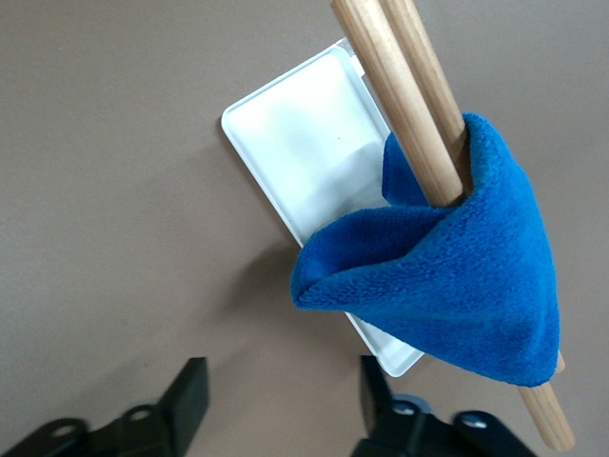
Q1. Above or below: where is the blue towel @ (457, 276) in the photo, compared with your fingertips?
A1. Above.

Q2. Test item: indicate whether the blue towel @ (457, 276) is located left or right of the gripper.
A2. Right.

